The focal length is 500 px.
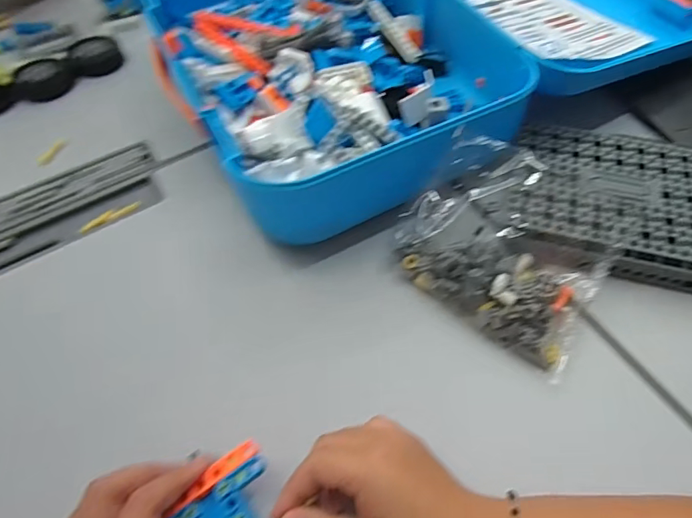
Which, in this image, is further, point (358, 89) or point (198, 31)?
point (198, 31)

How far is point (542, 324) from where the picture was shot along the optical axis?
36.5cm

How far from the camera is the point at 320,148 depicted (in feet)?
1.461

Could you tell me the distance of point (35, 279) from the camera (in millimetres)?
472

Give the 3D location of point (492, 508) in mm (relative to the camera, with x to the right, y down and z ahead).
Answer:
(82, 135, 280)

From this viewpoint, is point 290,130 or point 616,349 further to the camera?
point 290,130

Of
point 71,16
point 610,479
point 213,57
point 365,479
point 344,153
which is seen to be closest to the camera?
point 365,479

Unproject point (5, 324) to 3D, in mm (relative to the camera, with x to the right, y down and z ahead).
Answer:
(-279, 51, 470)

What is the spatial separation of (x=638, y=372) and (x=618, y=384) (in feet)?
0.070

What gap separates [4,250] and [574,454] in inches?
19.04

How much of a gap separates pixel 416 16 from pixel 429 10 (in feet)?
0.073

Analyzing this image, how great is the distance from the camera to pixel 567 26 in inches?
20.41

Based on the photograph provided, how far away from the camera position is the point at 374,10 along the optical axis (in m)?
0.548

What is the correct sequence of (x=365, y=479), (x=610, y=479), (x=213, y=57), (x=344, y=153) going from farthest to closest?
(x=213, y=57) → (x=344, y=153) → (x=610, y=479) → (x=365, y=479)

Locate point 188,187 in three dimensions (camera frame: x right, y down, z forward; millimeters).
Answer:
(-142, -69, 480)

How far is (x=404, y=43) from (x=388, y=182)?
7.88 inches

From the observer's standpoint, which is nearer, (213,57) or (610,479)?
(610,479)

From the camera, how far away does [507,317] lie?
1.191 ft

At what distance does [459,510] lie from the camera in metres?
0.279

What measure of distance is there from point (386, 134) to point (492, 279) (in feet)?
0.534

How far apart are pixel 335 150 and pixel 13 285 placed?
0.292 meters

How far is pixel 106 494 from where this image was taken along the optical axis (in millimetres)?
300

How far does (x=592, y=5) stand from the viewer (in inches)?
21.45
